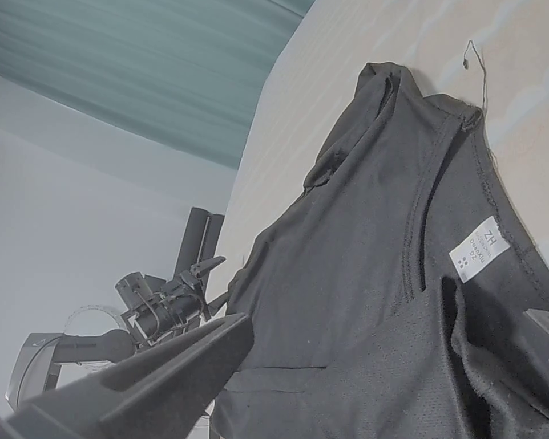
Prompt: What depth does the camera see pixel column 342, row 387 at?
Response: 18.2 centimeters

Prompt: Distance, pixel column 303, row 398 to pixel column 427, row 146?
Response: 22.8 centimeters

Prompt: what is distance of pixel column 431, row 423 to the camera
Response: 10.7 centimeters

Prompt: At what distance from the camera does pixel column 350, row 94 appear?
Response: 34.4 centimeters

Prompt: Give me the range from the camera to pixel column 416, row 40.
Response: 22.5 centimeters

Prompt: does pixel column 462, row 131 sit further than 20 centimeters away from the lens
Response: no

